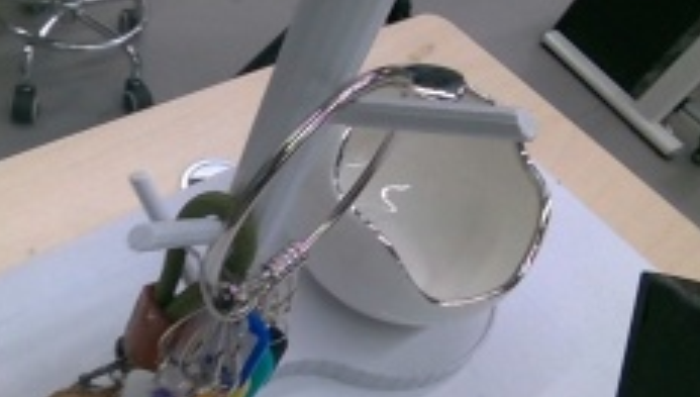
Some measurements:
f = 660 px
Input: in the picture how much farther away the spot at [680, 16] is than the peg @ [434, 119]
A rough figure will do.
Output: The offset in depth of the spot at [680, 16] relative to the peg @ [434, 119] is 1707 millimetres.
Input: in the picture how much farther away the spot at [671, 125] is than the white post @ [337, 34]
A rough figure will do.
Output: The offset in depth of the spot at [671, 125] relative to the white post @ [337, 34] is 1874 millimetres.
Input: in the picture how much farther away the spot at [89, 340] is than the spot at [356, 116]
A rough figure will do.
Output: The offset in depth of the spot at [89, 340] relative to the spot at [356, 116] is 130 millimetres.
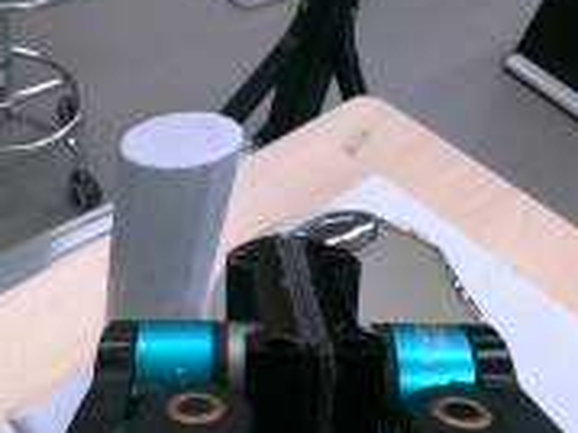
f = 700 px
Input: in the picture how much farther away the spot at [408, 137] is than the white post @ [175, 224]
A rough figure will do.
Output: The offset in depth of the spot at [408, 137] relative to the white post @ [175, 224] is 516 millimetres.
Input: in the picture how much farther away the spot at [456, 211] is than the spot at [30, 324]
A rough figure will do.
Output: The offset in depth of the spot at [456, 211] relative to the spot at [30, 324] is 180 millimetres.
